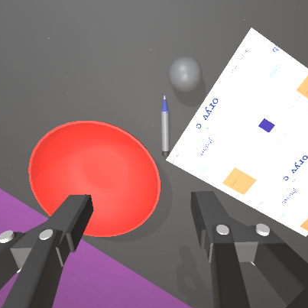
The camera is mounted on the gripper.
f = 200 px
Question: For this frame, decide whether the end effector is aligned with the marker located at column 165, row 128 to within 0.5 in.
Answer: nope

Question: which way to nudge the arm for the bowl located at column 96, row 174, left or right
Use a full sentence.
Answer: To reach the bowl located at column 96, row 174, the hand has to go left.

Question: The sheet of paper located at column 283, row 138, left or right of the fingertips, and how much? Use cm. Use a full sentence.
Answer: Laterally, the sheet of paper located at column 283, row 138 lies away from the gripper tips by 19.8 cm to the right.

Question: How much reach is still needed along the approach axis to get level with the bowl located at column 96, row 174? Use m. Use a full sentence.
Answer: The remaining forward travel before the fingers are even with the bowl located at column 96, row 174 is 0.197 m.

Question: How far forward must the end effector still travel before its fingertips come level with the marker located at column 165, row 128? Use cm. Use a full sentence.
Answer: Counting only the direction the gripper points, the marker located at column 165, row 128 is ahead of the jaw tips by 18.8 cm.

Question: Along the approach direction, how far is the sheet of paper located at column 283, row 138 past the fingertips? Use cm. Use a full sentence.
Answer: The approach-axis offset between the TCP and the sheet of paper located at column 283, row 138 is 19.2 cm.

